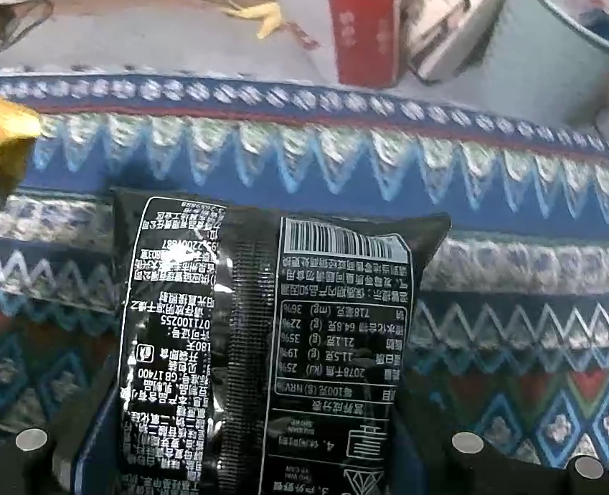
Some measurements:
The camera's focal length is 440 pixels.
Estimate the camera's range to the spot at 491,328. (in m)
The depth of the spot at 491,328 is 0.210 m.

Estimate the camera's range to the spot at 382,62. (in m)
The depth of the spot at 382,62 is 0.647 m.

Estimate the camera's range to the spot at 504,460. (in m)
The depth of the spot at 504,460 is 0.071 m.

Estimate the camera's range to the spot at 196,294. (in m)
The depth of the spot at 196,294 is 0.095 m.

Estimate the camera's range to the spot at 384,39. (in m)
The depth of the spot at 384,39 is 0.606 m.

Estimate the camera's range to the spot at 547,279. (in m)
The depth of the spot at 547,279 is 0.217 m.

